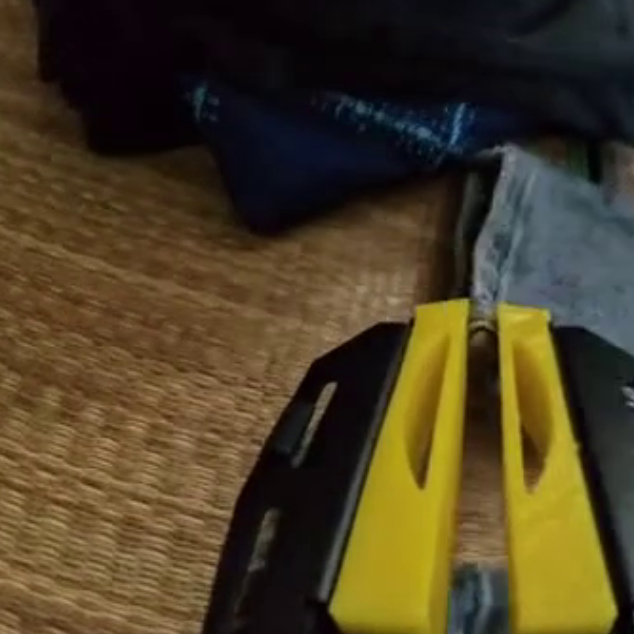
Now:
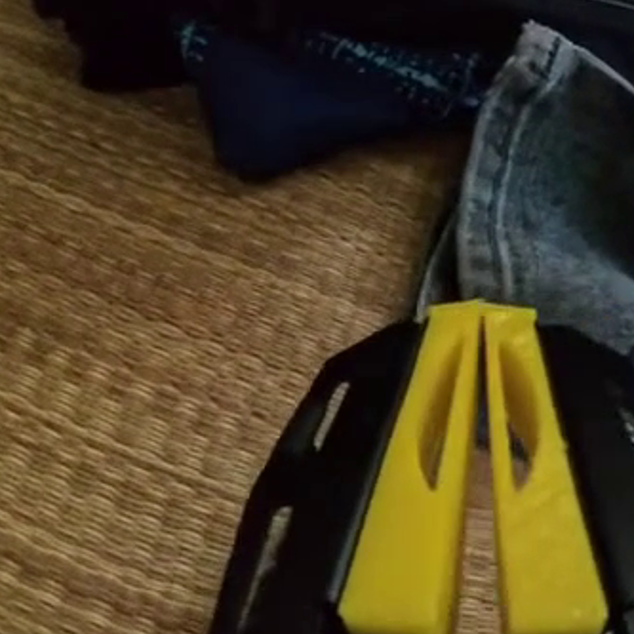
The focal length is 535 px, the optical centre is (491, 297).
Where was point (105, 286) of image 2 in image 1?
[133, 341]
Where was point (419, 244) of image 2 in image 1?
[425, 285]
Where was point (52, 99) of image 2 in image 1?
[56, 163]
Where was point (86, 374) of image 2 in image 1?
[123, 428]
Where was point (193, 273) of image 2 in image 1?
[221, 324]
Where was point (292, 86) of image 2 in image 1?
[301, 143]
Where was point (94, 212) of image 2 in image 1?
[112, 270]
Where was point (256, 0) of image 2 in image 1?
[266, 62]
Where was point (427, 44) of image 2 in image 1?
[419, 100]
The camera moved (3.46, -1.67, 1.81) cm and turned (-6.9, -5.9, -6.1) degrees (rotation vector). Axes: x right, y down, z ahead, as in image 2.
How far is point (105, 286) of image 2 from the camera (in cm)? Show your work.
Match in image 1: (133, 341)
Lens distortion: too large to triangulate
Depth ≈ 19.6 cm
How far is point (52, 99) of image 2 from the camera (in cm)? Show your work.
Match in image 1: (56, 163)
Lens distortion: too large to triangulate
Depth ≈ 21.1 cm
